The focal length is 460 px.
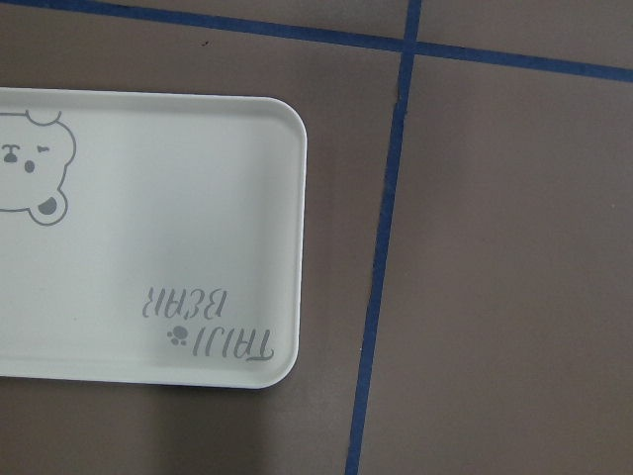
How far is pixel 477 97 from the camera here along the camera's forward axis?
0.359 metres

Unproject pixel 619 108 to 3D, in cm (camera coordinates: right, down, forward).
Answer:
(23.8, -10.1, 35.9)

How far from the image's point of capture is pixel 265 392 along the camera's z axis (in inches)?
14.29

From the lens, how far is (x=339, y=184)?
36.1 centimetres

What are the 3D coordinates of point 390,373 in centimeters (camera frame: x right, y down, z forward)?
(5.7, 10.9, 36.2)

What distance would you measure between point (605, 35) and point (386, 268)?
0.253 meters

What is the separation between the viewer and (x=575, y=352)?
36.2cm

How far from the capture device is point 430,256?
1.184ft

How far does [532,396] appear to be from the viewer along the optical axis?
363mm

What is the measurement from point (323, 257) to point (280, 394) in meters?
0.114

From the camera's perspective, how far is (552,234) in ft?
1.183

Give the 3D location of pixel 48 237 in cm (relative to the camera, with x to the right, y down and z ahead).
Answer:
(-21.3, 0.2, 36.2)

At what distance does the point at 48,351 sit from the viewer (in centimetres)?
36.2

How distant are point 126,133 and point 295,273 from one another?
0.568 ft

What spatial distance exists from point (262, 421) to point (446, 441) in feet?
0.482

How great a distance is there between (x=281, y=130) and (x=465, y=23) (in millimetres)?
167

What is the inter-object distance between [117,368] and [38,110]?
0.699 ft

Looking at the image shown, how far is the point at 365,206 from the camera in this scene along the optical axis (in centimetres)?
36.1
